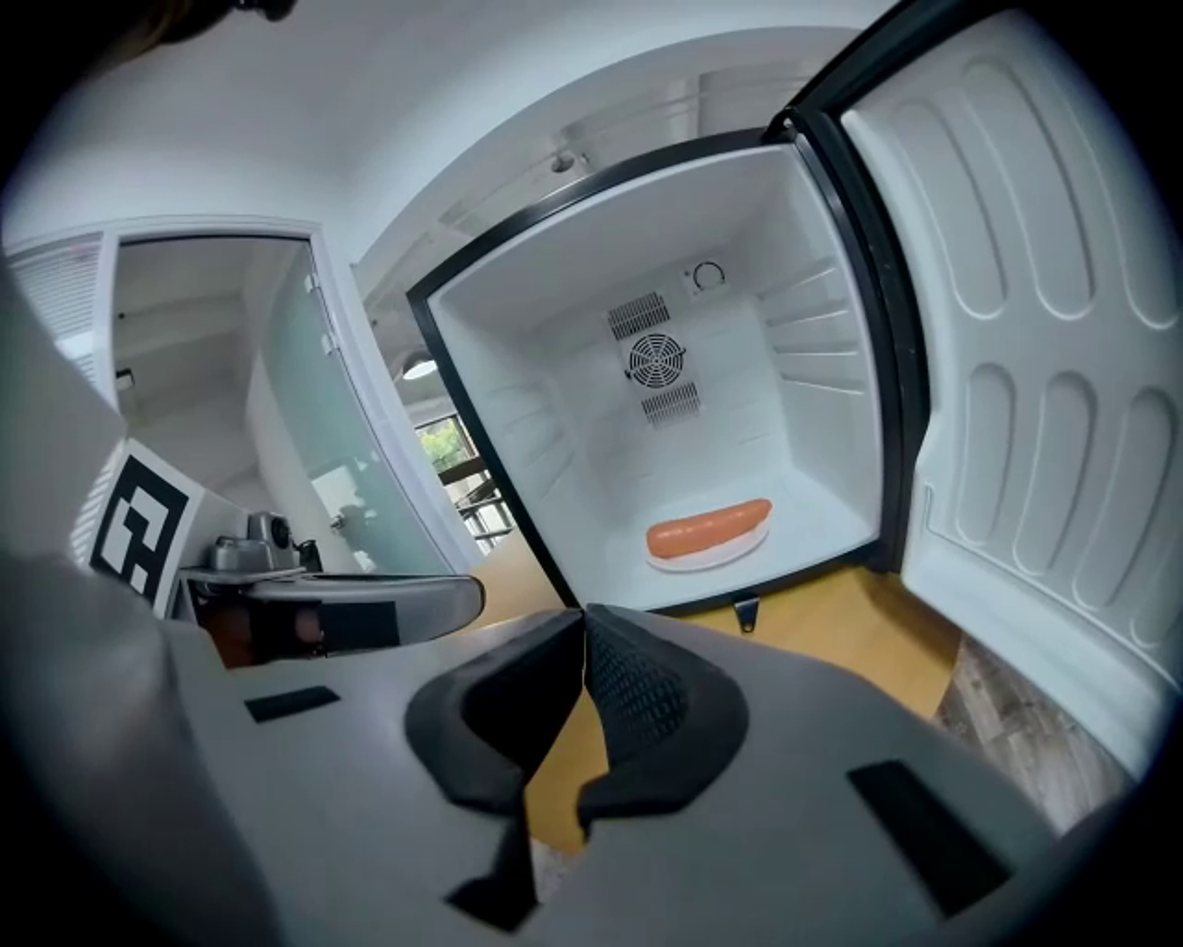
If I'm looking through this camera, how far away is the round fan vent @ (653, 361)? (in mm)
432 mm.
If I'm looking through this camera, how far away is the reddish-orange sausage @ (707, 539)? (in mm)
371 mm.
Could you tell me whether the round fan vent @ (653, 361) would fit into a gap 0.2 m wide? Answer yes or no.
Yes.
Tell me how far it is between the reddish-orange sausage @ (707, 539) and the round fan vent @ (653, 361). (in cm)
29 cm.
